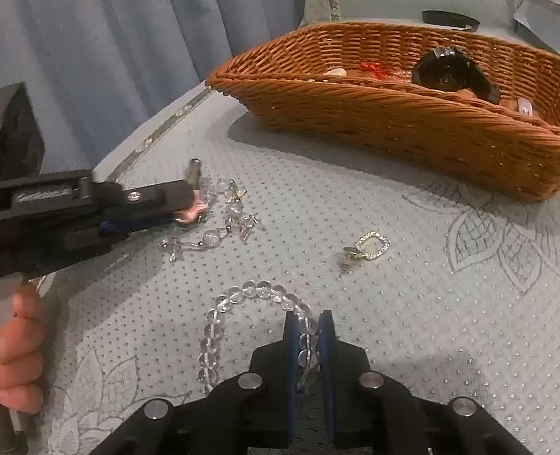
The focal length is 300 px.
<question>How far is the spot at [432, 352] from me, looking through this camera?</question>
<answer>10 cm</answer>
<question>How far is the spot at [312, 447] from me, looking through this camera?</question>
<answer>9 cm</answer>
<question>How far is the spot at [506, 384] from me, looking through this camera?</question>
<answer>8 cm</answer>
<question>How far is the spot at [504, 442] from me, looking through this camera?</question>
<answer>4 cm</answer>
